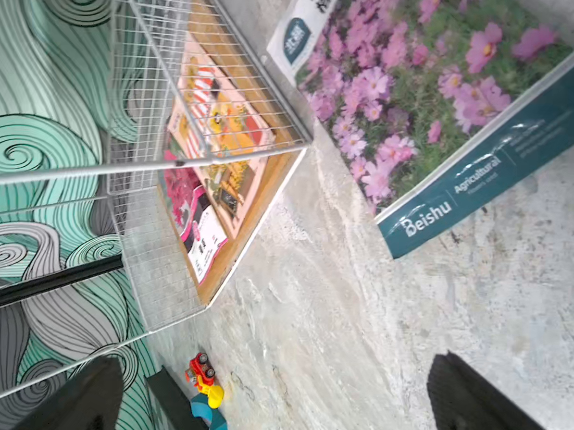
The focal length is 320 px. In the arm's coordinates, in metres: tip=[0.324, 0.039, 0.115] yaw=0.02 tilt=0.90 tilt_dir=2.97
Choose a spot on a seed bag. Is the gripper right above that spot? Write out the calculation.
Seed bag: at (439, 68)
Spot straight below the gripper: (453, 246)
Error right in the picture ≈ -0.017 m
Error up in the picture ≈ 0.080 m
Picture right, in the arm's axes = (cos(yaw), sin(yaw)) = (cos(0.02), sin(0.02)) = (1.000, 0.020)
Picture up, in the arm's axes = (-sin(yaw), cos(yaw)) = (-0.020, 1.000)
Move = error right × picture right + error up × picture up = -0.017 × (1.000, 0.020) + 0.080 × (-0.020, 1.000) = (-0.019, 0.080) m
New position = tip + move = (0.324, 0.039) + (-0.019, 0.080) = (0.305, 0.119) m
Length of the move = √((-0.019)² + 0.080²) = 0.082 m
Lined up (within 0.02 m)? 0.082 ≥ 0.02, so no
